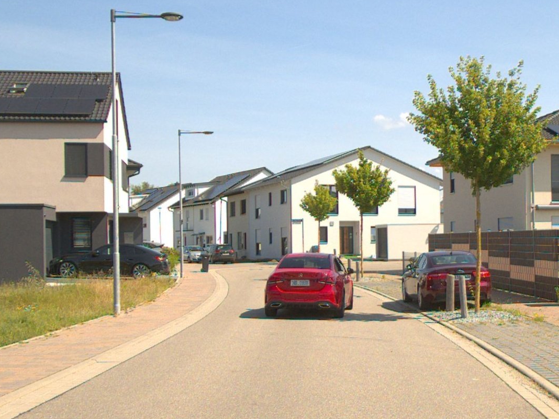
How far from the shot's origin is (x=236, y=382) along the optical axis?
31.9 feet

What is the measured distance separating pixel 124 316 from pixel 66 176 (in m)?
18.9

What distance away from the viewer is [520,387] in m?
9.43

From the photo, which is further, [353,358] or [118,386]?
[353,358]

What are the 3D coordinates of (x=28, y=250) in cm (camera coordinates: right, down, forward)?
(-971, 154, 3400)

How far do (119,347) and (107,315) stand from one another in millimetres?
6156

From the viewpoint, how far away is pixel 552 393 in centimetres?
890

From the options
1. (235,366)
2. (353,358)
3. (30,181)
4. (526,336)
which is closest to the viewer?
(235,366)

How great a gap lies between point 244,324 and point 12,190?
71.8ft

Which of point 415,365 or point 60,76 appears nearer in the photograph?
point 415,365

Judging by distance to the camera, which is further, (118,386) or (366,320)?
(366,320)

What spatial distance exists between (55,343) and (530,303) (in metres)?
12.7

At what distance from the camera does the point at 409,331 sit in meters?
15.9

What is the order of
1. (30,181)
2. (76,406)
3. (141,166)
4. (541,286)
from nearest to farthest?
(76,406) < (541,286) < (30,181) < (141,166)

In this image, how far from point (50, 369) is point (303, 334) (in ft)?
18.8

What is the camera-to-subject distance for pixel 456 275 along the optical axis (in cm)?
2059

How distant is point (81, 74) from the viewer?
41.7 meters

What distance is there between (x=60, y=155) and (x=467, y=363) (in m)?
28.2

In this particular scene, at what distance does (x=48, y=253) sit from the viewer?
122 feet

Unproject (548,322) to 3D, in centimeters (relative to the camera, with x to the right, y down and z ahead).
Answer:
(535, 214, 1639)

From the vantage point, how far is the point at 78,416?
7.79 metres

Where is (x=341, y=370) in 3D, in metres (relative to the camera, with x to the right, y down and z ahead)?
(0.79, 1.97, 10.79)

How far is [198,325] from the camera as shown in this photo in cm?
1729
